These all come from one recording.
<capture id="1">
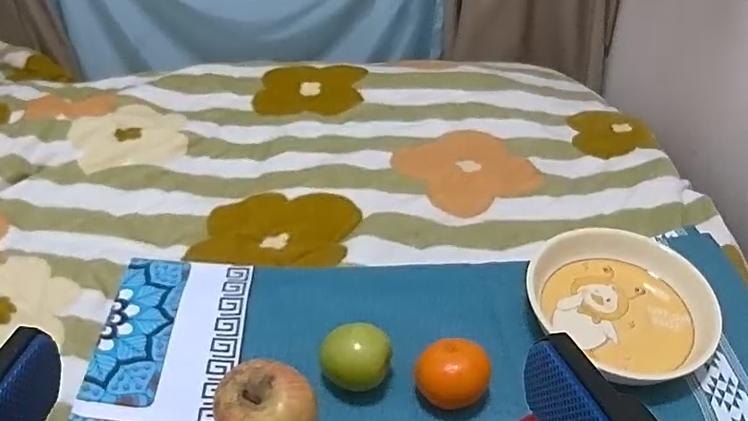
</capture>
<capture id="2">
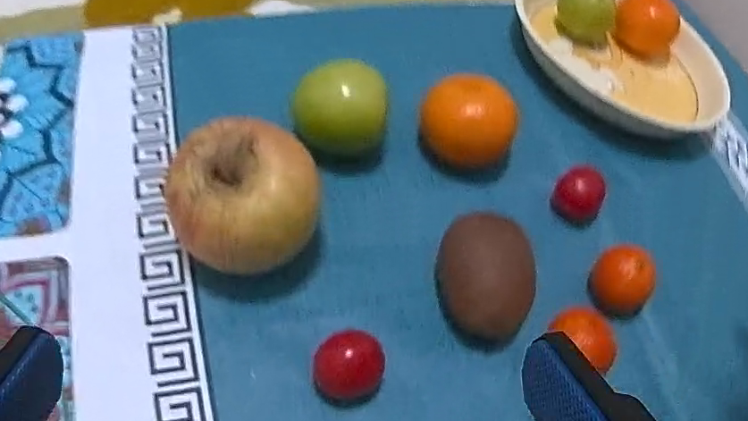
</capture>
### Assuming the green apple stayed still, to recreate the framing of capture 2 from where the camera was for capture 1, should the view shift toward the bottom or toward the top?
toward the bottom

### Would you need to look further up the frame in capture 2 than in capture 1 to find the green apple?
yes

